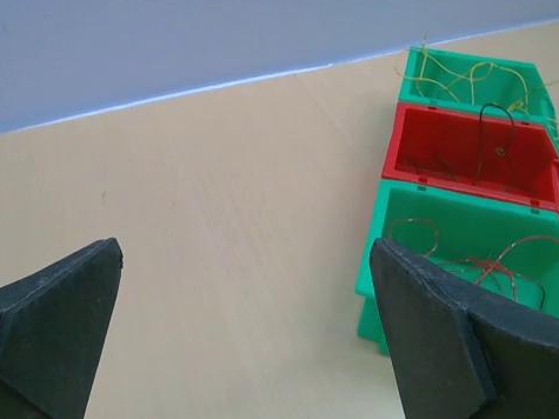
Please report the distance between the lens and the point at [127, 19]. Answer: It's roughly 53.5cm from the lens.
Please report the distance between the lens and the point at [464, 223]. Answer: It's roughly 39.1cm from the lens.
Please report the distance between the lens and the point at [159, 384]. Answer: It's roughly 35.1cm from the lens.
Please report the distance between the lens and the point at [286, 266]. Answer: It's roughly 42.7cm from the lens.
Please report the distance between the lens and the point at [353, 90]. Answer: It's roughly 62.9cm from the lens.
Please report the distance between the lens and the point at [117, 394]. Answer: It's roughly 34.5cm from the lens.
